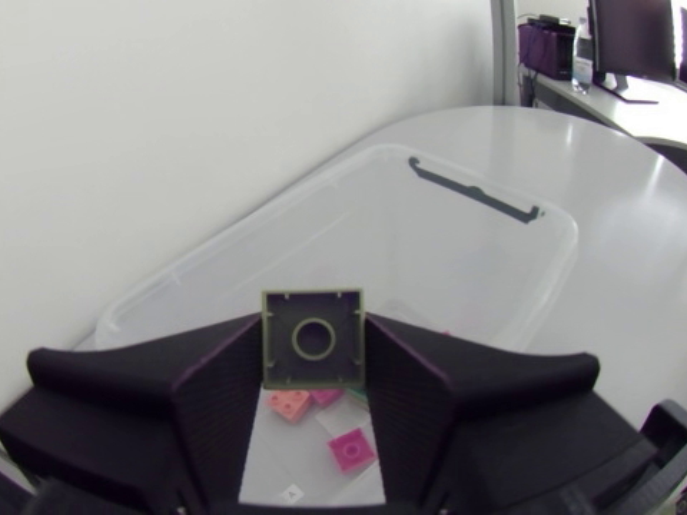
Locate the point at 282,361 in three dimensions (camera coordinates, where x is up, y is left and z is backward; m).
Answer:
(-0.032, 0.018, -0.095)

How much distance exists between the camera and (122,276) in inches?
16.04

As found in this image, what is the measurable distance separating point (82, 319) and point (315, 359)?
480mm

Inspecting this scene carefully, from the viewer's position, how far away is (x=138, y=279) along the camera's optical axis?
0.43m

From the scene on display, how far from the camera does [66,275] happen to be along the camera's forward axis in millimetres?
332

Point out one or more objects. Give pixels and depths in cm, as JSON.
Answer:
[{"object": "container", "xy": [497, 286], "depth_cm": 27.4}, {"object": "pale brick", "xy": [314, 332], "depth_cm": 9.7}]

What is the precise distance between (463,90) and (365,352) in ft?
4.07

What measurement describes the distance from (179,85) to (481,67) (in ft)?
4.17

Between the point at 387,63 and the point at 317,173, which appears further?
the point at 387,63

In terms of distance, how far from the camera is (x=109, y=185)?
34.5cm

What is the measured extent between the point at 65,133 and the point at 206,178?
236 millimetres

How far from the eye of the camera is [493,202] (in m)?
0.22

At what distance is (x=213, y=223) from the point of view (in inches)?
19.92

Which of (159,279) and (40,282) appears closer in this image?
(159,279)

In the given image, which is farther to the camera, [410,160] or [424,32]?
[424,32]

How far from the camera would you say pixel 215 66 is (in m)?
0.39

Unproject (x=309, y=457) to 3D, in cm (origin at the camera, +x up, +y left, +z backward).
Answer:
(-18.3, 2.6, -25.6)

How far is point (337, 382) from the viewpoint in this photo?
0.10 meters
